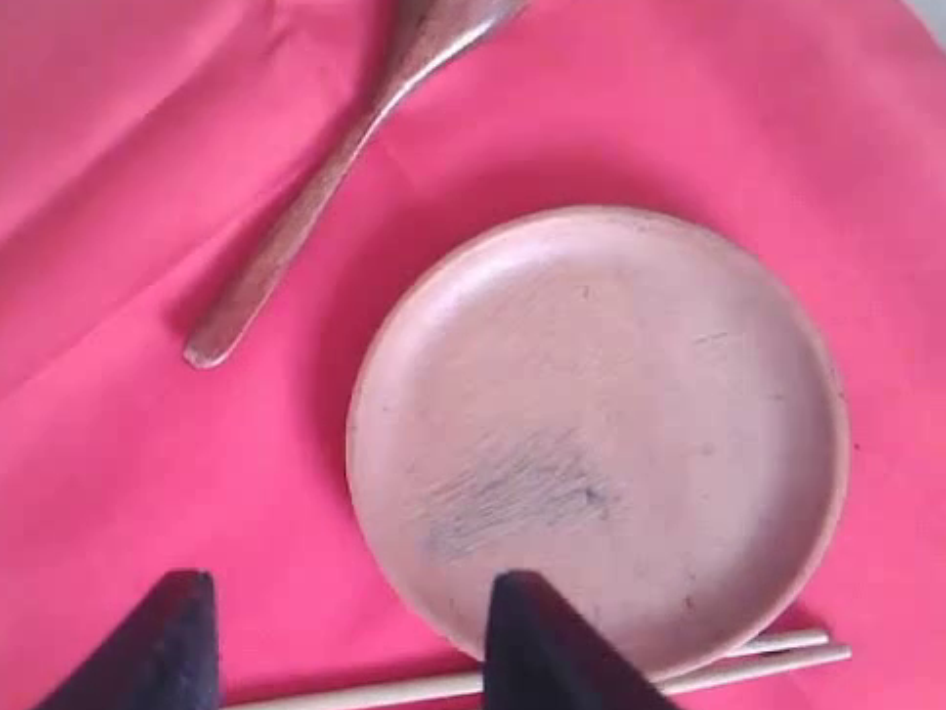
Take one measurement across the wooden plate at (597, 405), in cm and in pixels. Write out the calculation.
True size ≈ 14.8 cm
Opposite edges: (352, 407), (847, 467)
Size in pixels = √((847 - 352)² + (467 - 407)²) = 499 px
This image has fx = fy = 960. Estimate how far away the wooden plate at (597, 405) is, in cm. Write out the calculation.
Distance = focal length · true size / size in pixels = 960 · 14.8 / 499 = 28.5 cm
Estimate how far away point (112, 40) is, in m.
0.316
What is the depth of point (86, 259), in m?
0.321
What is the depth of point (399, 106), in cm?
30.8
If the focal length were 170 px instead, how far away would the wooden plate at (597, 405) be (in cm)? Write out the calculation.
Distance = focal length · true size / size in pixels = 170 · 14.8 / 499 = 5.0 cm
